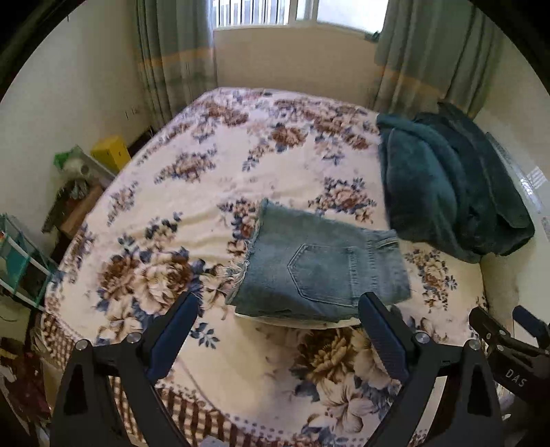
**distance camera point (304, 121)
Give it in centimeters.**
94.6 cm

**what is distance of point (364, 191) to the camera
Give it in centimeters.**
70.5 cm

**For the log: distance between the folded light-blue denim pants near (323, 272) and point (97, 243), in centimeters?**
72.8 cm

